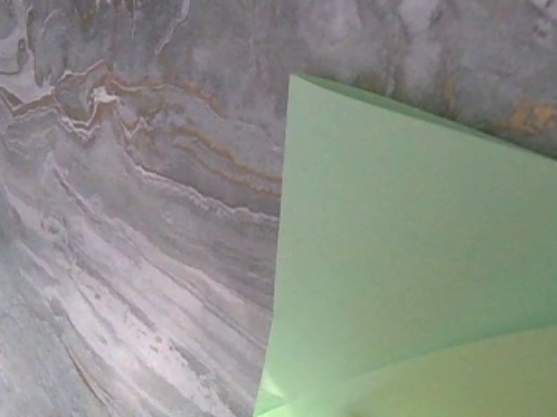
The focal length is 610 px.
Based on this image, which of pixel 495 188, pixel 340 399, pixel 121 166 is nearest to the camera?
pixel 495 188

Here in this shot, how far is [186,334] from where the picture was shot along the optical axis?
5.02 inches

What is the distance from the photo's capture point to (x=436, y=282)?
0.247ft

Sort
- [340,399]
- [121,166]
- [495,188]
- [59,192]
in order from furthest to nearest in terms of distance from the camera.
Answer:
[59,192] → [121,166] → [340,399] → [495,188]

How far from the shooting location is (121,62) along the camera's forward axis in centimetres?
12.7

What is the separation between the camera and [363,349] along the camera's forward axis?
3.44 inches

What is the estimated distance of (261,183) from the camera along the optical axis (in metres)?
0.099

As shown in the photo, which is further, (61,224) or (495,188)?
(61,224)

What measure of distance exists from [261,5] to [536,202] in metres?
0.051

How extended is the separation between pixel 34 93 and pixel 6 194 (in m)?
0.048

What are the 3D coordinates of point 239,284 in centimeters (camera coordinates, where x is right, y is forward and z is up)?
(-0.7, 10.9, -1.4)

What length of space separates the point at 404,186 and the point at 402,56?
1.6cm

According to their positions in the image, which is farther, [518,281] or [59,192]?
[59,192]

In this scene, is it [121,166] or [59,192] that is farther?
[59,192]

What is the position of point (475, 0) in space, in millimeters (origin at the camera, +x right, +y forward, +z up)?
(21, 64, 23)

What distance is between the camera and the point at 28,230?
0.190 meters

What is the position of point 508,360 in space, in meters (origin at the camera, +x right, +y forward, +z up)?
(0.027, 0.070, -0.018)

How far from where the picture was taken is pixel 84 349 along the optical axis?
174 millimetres

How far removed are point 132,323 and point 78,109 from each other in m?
0.052

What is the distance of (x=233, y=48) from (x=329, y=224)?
33mm

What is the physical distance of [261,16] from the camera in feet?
0.300

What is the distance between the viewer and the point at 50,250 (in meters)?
0.179

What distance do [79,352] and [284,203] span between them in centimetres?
11.0
